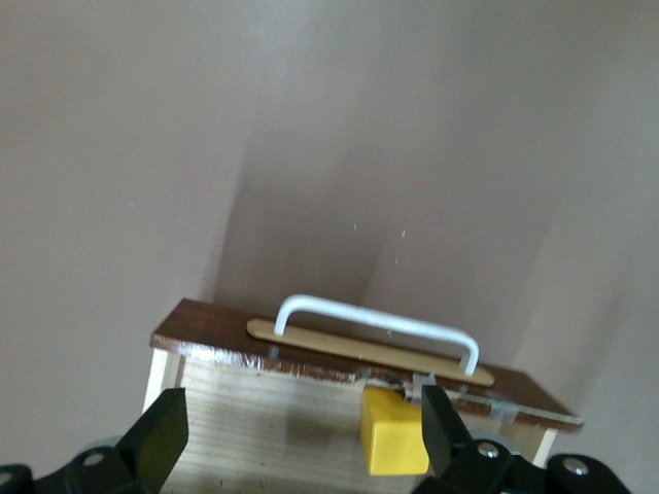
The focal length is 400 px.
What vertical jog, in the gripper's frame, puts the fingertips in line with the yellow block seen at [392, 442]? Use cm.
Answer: 11 cm down
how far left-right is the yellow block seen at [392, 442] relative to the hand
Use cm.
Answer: 6 cm right
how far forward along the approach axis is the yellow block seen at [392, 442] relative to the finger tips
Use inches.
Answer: 5 in
